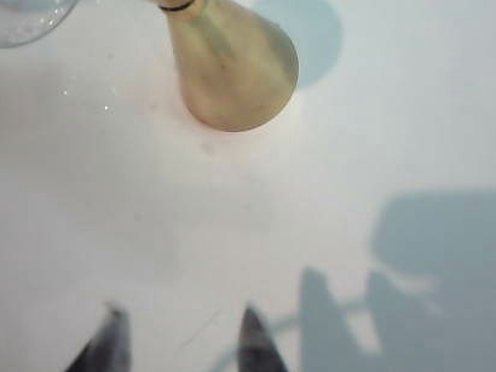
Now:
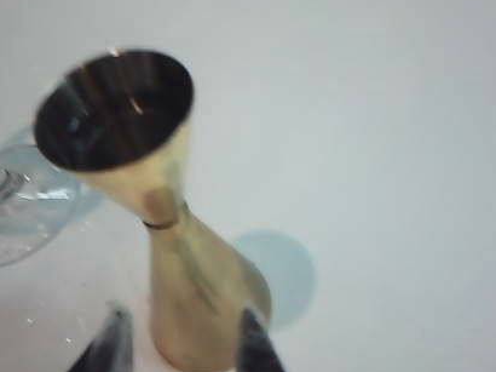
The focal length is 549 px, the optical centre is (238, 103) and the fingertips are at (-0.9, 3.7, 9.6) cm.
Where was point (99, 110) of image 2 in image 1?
out of view
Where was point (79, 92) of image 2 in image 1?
out of view
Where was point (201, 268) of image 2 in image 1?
[223, 43]
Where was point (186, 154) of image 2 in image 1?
out of view
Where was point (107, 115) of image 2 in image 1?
out of view
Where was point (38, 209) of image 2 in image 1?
out of view
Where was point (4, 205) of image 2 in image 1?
out of view
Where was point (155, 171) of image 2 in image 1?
out of view
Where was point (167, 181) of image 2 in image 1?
out of view
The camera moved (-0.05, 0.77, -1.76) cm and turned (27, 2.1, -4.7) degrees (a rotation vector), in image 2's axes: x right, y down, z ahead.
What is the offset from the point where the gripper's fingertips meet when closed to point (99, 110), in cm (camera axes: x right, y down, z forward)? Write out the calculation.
In image 1: out of view, so can't triangulate
Depth: about 15.6 cm
Right of the camera = (x - centre x) * depth / focal length = (99 - 238) * 15.6 / 549 = -3.9 cm
Down from the camera = (y - centre y) * depth / focal length = (110 - 103) * 15.6 / 549 = 0.2 cm
Offset = (right, down, depth) - fingertips = (-3.9, 0.2, 15.6) - (-0.9, 3.7, 9.6) = (-3.0, -3.5, 6.0) cm
Between the fingers? no
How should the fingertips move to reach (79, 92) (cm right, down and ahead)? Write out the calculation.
In image 1: out of view, so can't triangulate
Depth: about 15.3 cm
Right of the camera = (x - centre x) * depth / focal length = (79 - 238) * 15.3 / 549 = -4.4 cm
Down from the camera = (y - centre y) * depth / focal length = (92 - 103) * 15.3 / 549 = -0.3 cm
Offset = (right, down, depth) - fingertips = (-4.4, -0.3, 15.3) - (-0.9, 3.7, 9.6) = (-3.5, -4.0, 5.7) cm
Between the fingers? no
